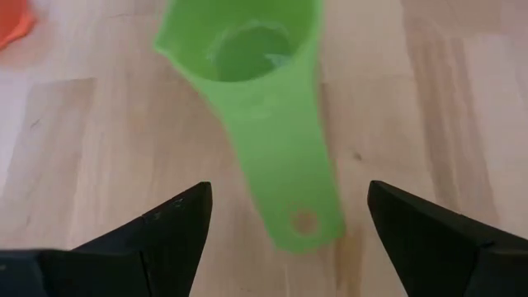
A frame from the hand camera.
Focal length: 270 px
Input: Find the left/right offset of the orange cup near <17, 17> relative to the tips of the gripper.
Output: About 18.3cm left.
Input: Find the left/right offset of the green cup near <239, 44> relative to the tips of the gripper.
Output: About 2.5cm left.
Input: How far does the TCP still need to travel forward to reach the level of the green cup near <239, 44>?
Output: 6.5cm along the approach axis.
